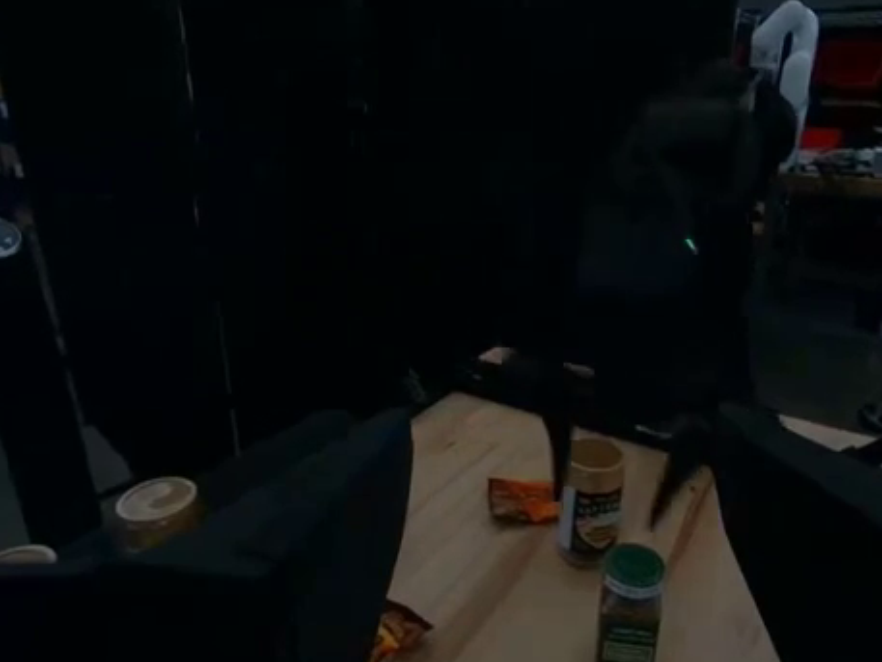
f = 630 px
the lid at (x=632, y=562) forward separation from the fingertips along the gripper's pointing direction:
0.271 m
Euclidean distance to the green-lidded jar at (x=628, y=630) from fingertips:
0.400 m
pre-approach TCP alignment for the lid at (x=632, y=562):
0.080 m right, 0.258 m down
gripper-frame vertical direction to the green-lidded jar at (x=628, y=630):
down
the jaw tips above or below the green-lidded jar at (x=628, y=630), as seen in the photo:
above
